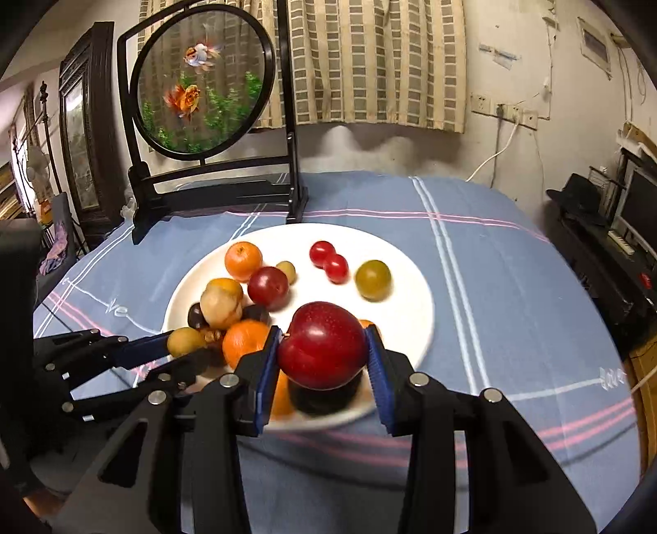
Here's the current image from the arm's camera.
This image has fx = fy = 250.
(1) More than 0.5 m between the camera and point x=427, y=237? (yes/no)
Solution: no
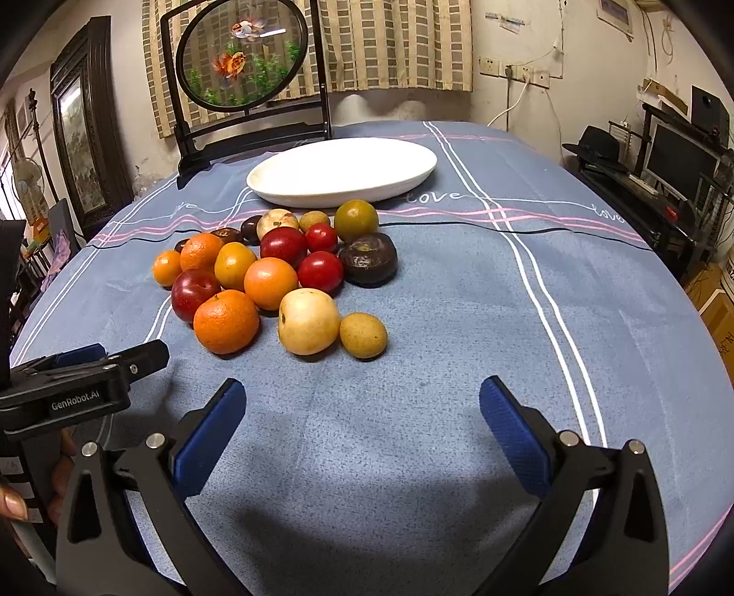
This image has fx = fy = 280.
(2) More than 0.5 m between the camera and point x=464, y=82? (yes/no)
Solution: yes
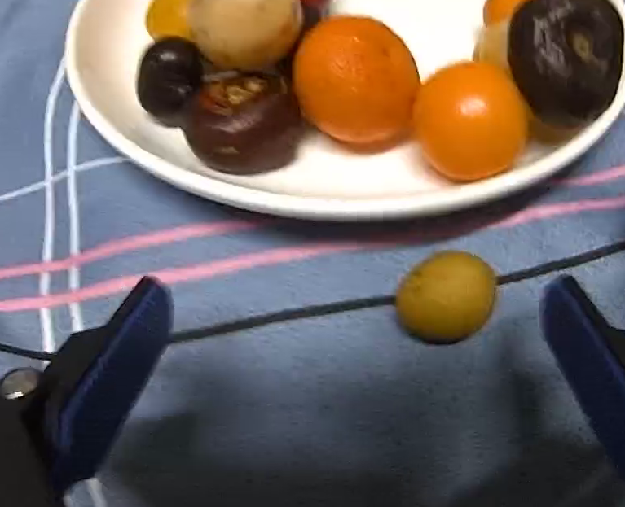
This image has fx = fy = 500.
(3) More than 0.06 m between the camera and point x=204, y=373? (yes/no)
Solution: yes
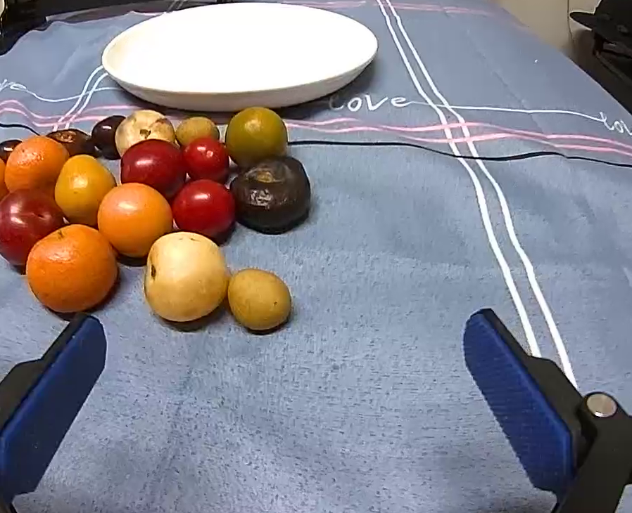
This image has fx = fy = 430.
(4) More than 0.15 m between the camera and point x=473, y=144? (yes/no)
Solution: yes
